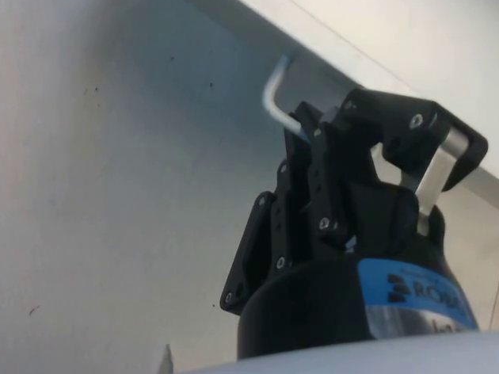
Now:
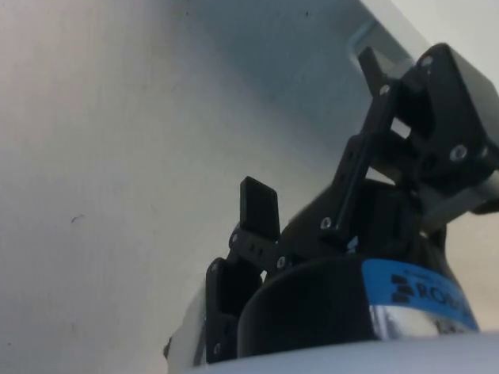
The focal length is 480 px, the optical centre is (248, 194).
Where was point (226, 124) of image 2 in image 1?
[156, 198]
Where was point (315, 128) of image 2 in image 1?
[242, 186]
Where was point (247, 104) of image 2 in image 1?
[172, 175]
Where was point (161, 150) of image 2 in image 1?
[99, 233]
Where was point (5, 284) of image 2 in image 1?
out of view
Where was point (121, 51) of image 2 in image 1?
[44, 150]
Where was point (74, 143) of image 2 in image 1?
[16, 242]
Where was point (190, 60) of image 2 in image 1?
[110, 146]
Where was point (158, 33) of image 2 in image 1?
[74, 128]
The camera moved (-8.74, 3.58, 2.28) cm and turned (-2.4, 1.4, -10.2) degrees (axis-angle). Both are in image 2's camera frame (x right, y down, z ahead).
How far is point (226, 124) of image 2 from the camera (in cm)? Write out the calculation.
Same point in image 1: (156, 198)
Lens distortion: small
Corrected for the turn = (156, 198) rotated by (2.4, -1.4, 10.2) degrees = (146, 160)
Shift in x = 146 - 226 = -80 px
Pixels from centre = 146 - 248 = -102 px
Depth = (focal length * move right - pixels from centre * move ahead) / shift = (480 * (-8.74) - (-102) * 2.28) / (-80) = (-4195.2 - (-232.56)) / (-80) = -3962.64 / (-80) = 49.5 cm
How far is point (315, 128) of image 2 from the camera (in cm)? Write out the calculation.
Same point in image 1: (242, 186)
Lens distortion: small
Corrected for the turn = (242, 186) rotated by (2.4, -1.4, 10.2) degrees = (234, 164)
Shift in x = 234 - 315 = -81 px
Pixels from centre = 234 - 248 = -14 px
Depth = (focal length * move right - pixels from centre * move ahead) / shift = (480 * (-8.74) - (-14) * 2.28) / (-81) = (-4195.2 - (-31.92)) / (-81) = -4163.28 / (-81) = 51.4 cm
